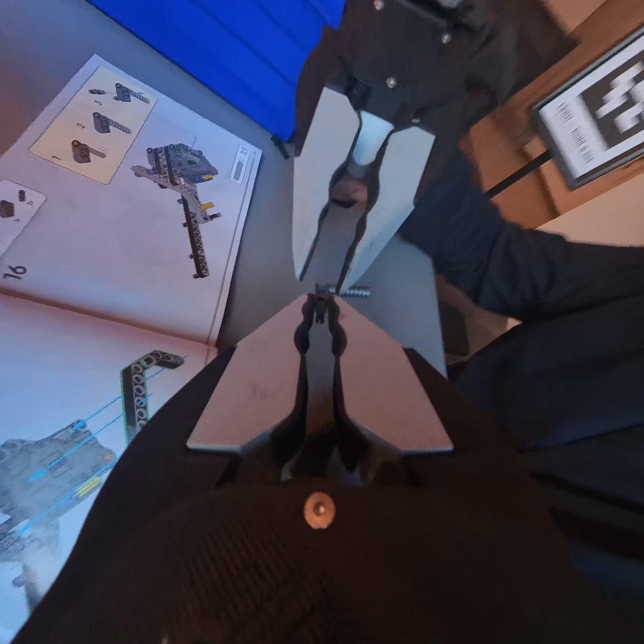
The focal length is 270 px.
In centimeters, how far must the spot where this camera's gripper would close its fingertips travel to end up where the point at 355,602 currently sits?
12.6

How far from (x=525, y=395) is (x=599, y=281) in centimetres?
15.3

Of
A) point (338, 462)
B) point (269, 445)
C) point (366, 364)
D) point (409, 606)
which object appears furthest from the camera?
point (338, 462)

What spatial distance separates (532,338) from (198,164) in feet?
1.29

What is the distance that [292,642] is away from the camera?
0.04 m

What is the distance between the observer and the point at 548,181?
12.299 feet

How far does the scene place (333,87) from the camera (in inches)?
5.72

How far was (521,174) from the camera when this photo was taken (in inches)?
31.14

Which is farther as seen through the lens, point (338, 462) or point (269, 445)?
point (338, 462)

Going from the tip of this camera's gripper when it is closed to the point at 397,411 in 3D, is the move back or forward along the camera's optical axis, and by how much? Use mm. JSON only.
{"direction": "back", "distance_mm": 79}

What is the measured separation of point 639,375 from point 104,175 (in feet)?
1.48

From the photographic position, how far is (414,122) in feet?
0.51

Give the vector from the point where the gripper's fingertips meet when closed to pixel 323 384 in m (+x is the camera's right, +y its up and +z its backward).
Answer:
(0.002, -0.063, -0.054)

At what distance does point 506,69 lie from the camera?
0.77 m

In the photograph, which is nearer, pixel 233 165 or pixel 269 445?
pixel 269 445

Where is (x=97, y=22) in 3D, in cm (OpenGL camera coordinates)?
(-17.1, 22.9, -20.7)

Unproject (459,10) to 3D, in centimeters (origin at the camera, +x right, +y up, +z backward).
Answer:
(7.3, 16.5, -14.3)

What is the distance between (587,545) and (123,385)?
1.187 ft

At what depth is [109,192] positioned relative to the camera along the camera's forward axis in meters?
0.17

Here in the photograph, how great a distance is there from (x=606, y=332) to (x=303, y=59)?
0.38 metres

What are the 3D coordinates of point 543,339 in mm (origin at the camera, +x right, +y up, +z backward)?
(256, -20, -313)

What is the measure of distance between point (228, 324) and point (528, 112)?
961 millimetres

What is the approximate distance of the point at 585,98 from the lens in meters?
0.64

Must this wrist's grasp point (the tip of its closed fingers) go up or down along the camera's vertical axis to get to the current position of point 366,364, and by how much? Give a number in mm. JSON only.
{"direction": "down", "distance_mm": 29}

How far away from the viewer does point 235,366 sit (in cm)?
8.7

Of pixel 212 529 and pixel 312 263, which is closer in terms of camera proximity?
pixel 212 529

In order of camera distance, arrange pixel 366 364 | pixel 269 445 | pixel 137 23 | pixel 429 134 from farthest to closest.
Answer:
pixel 137 23 → pixel 429 134 → pixel 366 364 → pixel 269 445
